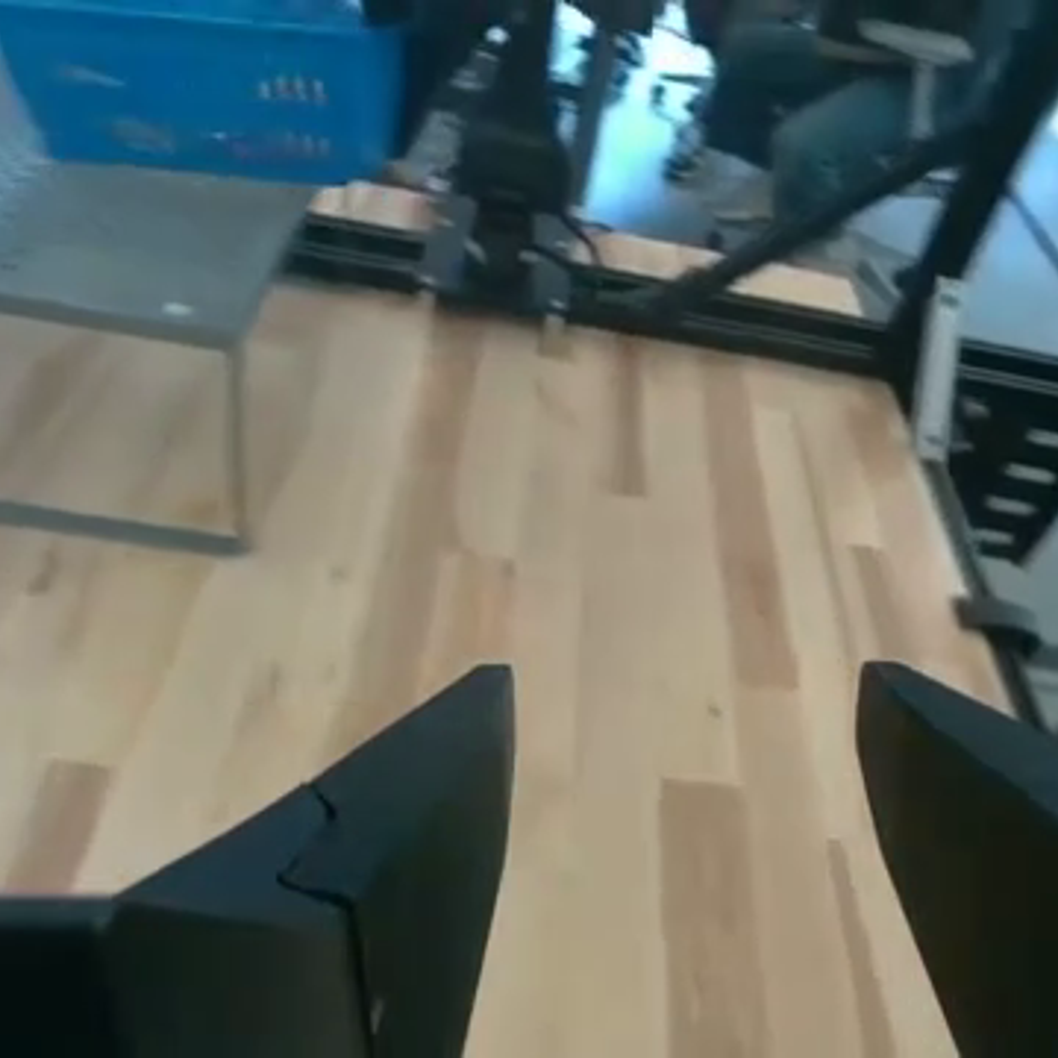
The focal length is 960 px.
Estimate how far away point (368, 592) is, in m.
0.557
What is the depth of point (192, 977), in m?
0.039
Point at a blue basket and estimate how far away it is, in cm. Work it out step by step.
Pixel: (204, 86)
Opposite edges: (19, 92), (398, 92)
Span in the image = 398 - 19 = 379 px
Physical span ~ 14.0 cm
Distance = focal length * physical span / span in the image = 960 * 14.0 / 379 = 35.5 cm
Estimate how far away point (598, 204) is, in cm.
280.7
